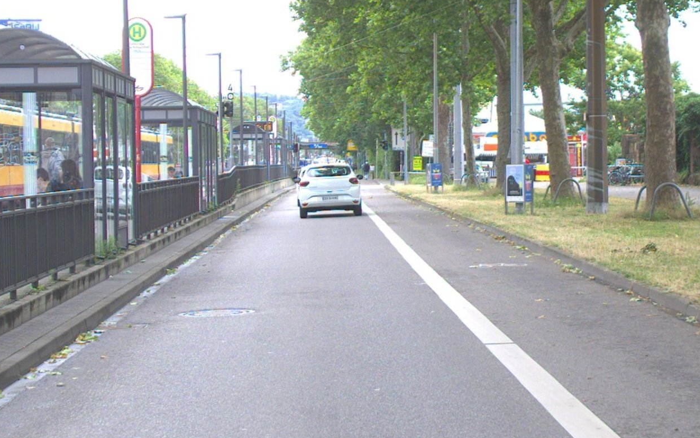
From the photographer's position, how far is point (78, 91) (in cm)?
2828

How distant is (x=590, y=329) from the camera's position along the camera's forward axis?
648 inches

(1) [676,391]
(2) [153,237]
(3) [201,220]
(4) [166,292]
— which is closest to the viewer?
(1) [676,391]

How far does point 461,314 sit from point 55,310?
3.87 metres

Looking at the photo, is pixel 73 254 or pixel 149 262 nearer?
pixel 73 254

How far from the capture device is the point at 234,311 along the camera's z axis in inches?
786

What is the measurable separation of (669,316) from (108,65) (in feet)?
31.5

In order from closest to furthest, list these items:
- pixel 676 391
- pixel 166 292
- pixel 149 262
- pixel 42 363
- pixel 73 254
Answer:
pixel 676 391
pixel 42 363
pixel 73 254
pixel 166 292
pixel 149 262

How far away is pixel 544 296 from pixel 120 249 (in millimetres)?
6650

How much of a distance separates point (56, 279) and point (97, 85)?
6.34 meters

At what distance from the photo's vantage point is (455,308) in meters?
18.8

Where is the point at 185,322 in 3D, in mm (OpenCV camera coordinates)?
(-1596, 996, 18683)

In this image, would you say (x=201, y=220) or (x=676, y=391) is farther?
(x=201, y=220)

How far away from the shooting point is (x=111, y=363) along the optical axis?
1505cm

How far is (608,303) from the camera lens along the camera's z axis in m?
18.8

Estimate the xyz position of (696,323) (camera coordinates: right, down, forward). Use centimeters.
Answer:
(297, 89, 1657)

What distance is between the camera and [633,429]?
10.7 meters

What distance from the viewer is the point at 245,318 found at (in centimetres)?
1887

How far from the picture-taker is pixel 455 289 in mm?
21630

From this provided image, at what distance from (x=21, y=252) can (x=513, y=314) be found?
15.1 feet

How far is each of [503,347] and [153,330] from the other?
4.11 m

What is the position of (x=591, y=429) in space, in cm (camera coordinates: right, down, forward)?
(134, 116, 1070)

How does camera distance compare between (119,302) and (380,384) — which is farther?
(119,302)
